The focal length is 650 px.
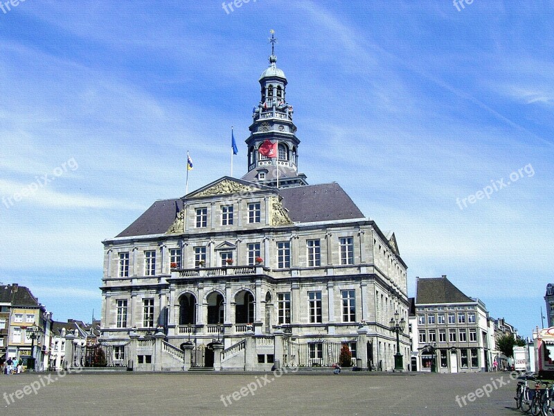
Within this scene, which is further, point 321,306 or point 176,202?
point 176,202

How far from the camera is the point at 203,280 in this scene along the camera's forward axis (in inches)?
2055

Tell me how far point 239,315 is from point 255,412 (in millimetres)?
38644

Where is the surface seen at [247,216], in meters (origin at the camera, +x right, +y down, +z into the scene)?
(-2.50, 0.74, 55.59)

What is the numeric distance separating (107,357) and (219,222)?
46.9 feet

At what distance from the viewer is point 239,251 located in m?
55.1

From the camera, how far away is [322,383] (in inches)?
1117

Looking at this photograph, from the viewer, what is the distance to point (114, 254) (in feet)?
197

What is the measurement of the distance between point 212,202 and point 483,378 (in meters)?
26.8

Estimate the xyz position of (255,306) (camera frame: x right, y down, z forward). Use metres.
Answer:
(-1.69, 7.65, 50.75)

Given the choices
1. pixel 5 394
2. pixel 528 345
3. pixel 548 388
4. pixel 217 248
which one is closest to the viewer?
pixel 548 388

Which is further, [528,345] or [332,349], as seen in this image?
[332,349]

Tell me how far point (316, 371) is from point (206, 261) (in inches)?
671

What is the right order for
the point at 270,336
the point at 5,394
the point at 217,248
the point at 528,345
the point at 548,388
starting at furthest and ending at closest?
the point at 217,248
the point at 270,336
the point at 528,345
the point at 5,394
the point at 548,388

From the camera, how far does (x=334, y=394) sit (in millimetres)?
21469

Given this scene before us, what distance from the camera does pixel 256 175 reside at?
71062 millimetres

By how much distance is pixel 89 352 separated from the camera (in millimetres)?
51750

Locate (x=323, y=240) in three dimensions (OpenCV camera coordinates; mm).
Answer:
(3807, 2679, 53281)

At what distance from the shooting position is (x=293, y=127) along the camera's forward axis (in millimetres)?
72562

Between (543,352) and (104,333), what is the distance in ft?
140

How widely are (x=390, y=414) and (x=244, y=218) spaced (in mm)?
41337

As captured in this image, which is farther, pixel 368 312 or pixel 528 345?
pixel 368 312

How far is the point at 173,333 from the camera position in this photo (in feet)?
172
